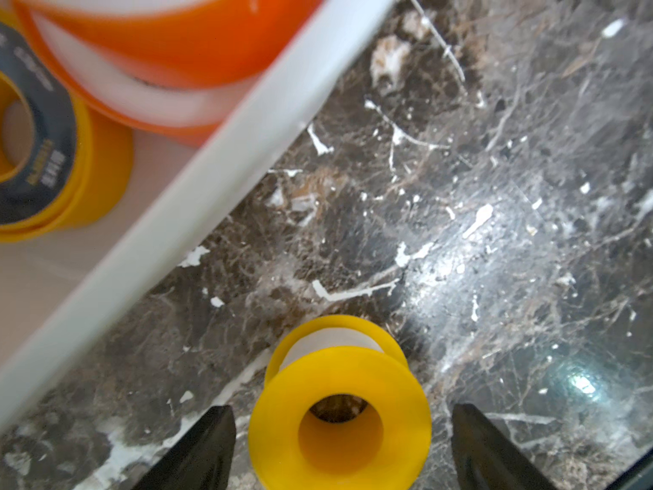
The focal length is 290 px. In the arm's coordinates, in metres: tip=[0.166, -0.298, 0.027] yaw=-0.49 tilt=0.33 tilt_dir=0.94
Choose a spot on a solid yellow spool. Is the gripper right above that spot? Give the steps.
Solid yellow spool: pixel (345, 466)
Spot straight below the gripper: (338, 383)
Error right in the picture ≈ 0.002 m
Error up in the picture ≈ -0.014 m
Picture right, in the arm's axes = (cos(yaw), sin(yaw)) = (cos(-0.49), sin(-0.49)) = (0.882, -0.471)
Picture up, in the arm's axes = (-sin(yaw), cos(yaw)) = (0.471, 0.882)
Move = error right × picture right + error up × picture up = 0.002 × (0.882, -0.471) + (-0.014) × (0.471, 0.882) = (-0.005, -0.013) m
New position = tip + move = (0.166, -0.298) + (-0.005, -0.013) = (0.161, -0.311) m
Length of the move = √((-0.005)² + (-0.013)²) = 0.014 m
Lined up (within 0.02 m)? 0.014 < 0.02, so yes
